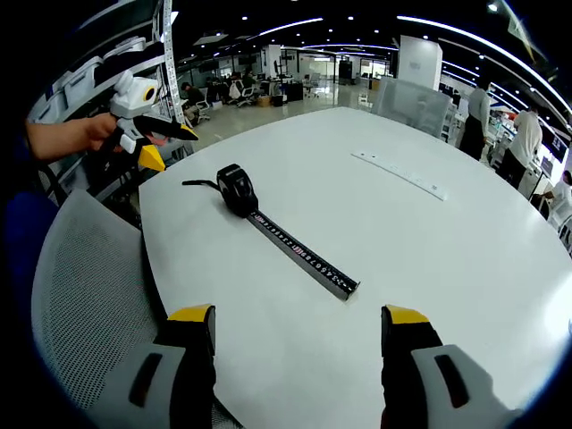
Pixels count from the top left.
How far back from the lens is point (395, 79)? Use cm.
Approx. 75.3 cm.
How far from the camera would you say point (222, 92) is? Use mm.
Approx. 4483 mm.
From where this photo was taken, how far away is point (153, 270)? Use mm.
Approx. 270 mm.
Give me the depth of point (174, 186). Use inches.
Approx. 18.1 in.
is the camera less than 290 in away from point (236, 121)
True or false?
True.
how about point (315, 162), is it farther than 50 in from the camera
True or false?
False.
